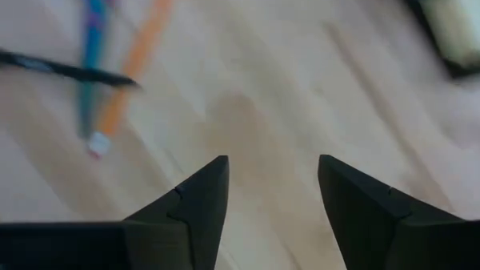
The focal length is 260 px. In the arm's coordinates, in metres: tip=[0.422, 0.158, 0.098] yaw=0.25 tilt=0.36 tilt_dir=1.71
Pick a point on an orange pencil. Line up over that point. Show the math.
Orange pencil: at (142, 46)
Where the gripper would land: (263, 148)
Error right in the picture ≈ -0.095 m
Error up in the picture ≈ 0.080 m
Picture right, in the arm's axes = (cos(yaw), sin(yaw)) = (cos(0.25), sin(0.25)) = (0.969, 0.247)
Picture up, in the arm's axes = (-sin(yaw), cos(yaw)) = (-0.247, 0.969)
Move = error right × picture right + error up × picture up = -0.095 × (0.969, 0.247) + 0.080 × (-0.247, 0.969) = (-0.112, 0.054) m
Target = tip + move = (0.422, 0.158) + (-0.112, 0.054) = (0.310, 0.212) m
Distance to move = √((-0.112)² + 0.054²) = 0.124 m
Lined up to begin with (within 0.02 m)? 0.124 ≥ 0.02, so no
